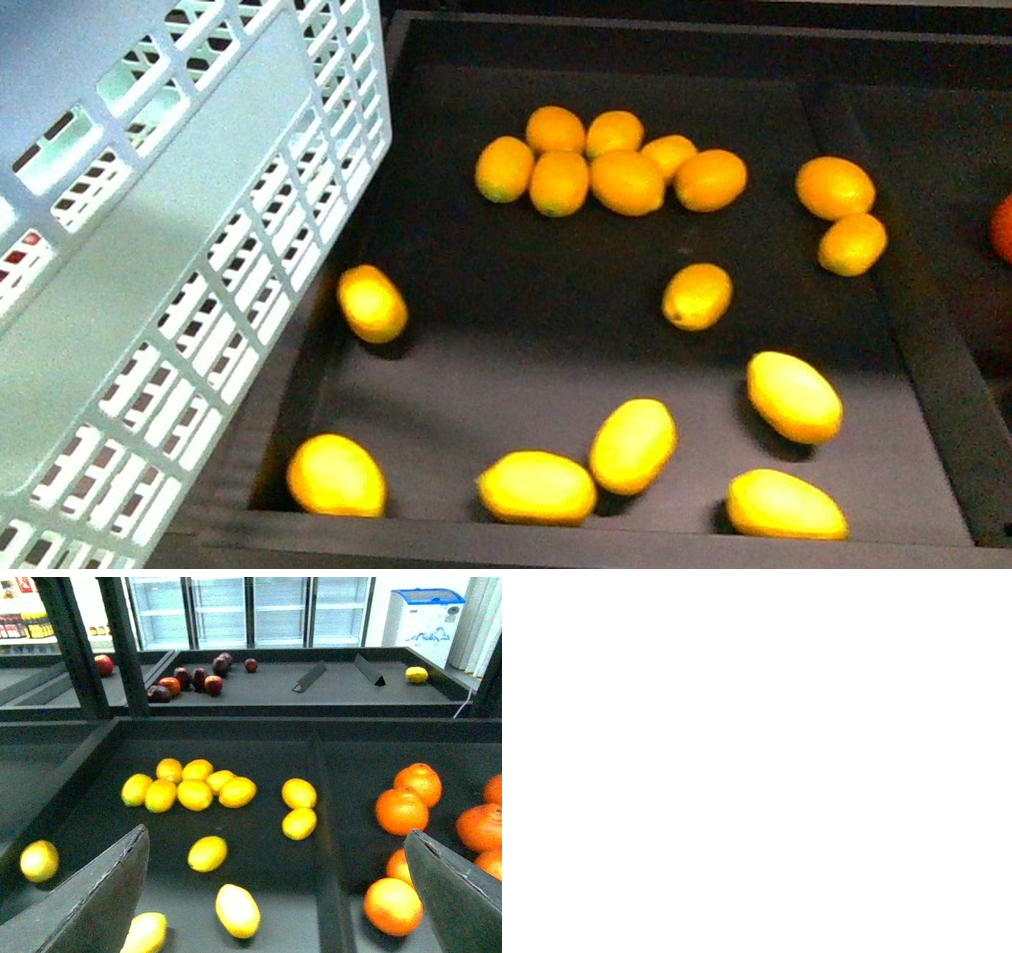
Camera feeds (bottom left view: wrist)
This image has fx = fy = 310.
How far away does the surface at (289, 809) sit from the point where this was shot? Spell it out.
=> seven hundred fifteen millimetres
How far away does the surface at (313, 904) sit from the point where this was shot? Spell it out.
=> five hundred thirteen millimetres
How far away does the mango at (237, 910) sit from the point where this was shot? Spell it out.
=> four hundred fifty-four millimetres
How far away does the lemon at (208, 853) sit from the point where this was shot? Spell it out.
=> five hundred sixty-two millimetres
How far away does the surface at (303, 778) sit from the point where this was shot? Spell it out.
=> eight hundred eleven millimetres
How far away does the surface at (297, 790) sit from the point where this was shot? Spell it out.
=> six hundred eighty millimetres
